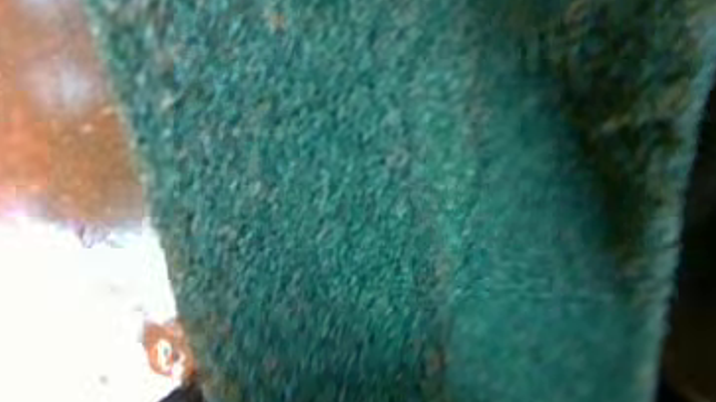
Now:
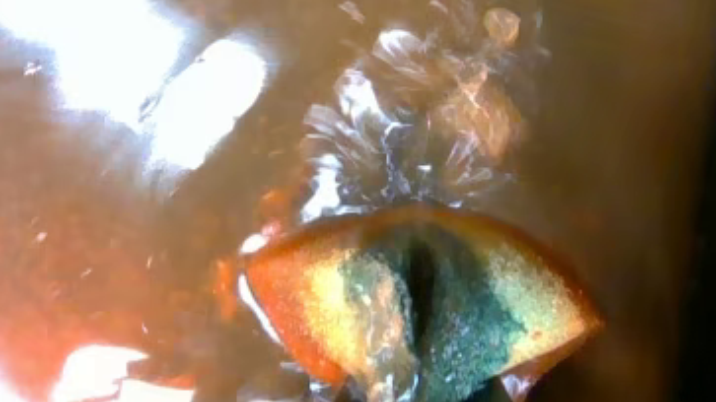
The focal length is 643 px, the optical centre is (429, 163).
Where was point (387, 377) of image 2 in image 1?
moved
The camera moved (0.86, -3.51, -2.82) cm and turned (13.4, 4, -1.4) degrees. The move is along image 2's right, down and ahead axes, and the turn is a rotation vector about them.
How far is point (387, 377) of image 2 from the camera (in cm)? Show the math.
In image 1: it moved, so can't triangulate
Depth: about 7.9 cm
